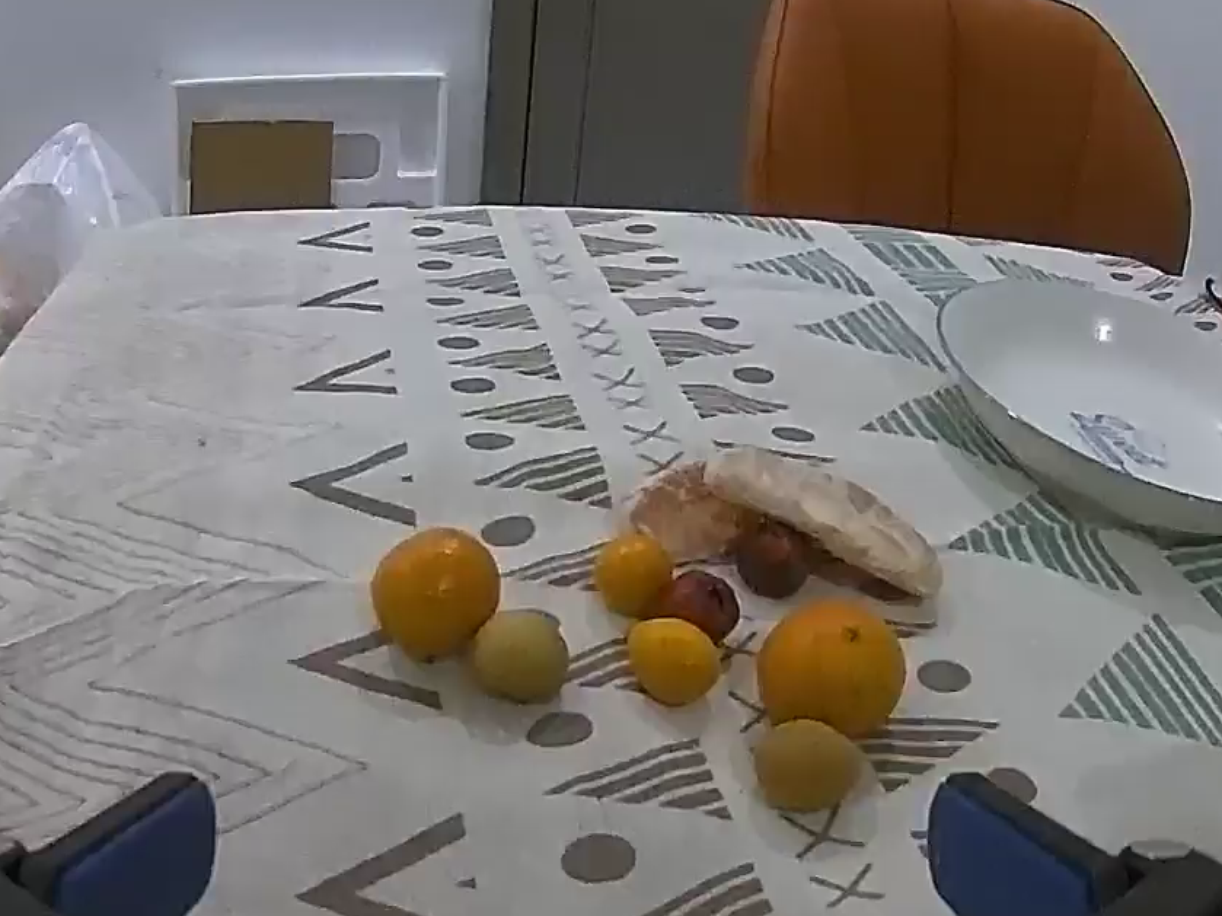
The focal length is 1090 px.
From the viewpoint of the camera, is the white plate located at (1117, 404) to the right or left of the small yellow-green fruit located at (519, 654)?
right

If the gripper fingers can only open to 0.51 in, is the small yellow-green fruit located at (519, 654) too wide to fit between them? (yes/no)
yes

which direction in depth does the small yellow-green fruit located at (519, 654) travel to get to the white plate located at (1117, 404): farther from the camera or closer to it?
farther

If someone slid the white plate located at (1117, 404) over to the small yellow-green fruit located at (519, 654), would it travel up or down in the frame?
down

